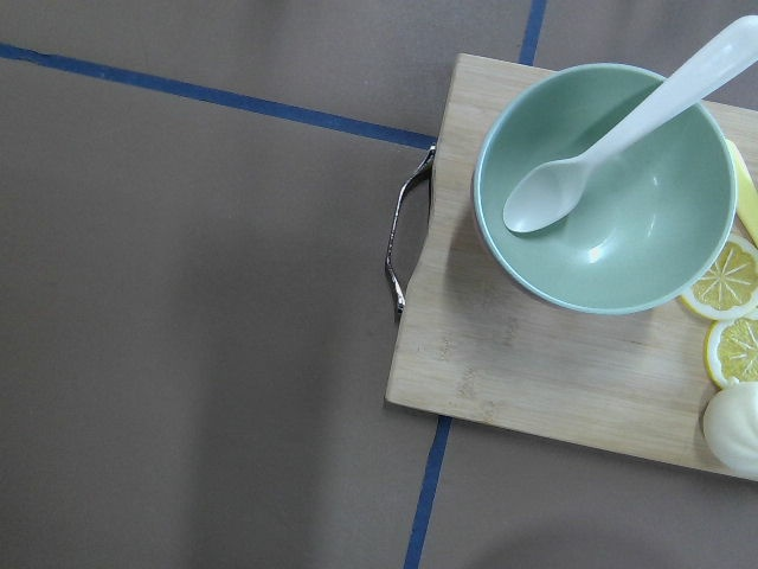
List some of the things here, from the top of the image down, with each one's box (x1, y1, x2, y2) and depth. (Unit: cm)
white plastic spoon: [503, 15, 758, 232], 32.8 cm
wooden cutting board: [386, 55, 758, 475], 36.1 cm
light green bowl: [473, 64, 737, 314], 32.7 cm
lemon slice: [682, 235, 758, 320], 35.9 cm
lemon slice: [705, 311, 758, 389], 35.8 cm
white garlic bulb: [702, 383, 758, 477], 33.8 cm

